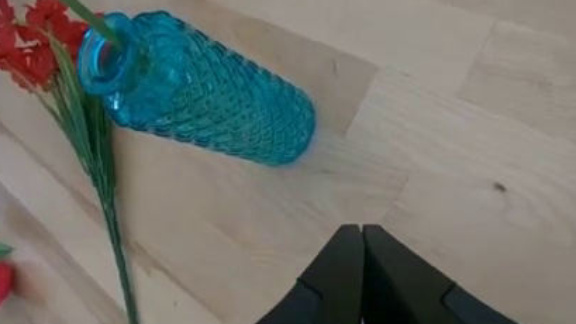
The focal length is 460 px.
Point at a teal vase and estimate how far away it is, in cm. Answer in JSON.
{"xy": [182, 89], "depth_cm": 19.2}
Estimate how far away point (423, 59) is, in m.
0.261
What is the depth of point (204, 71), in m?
0.200
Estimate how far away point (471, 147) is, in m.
0.241
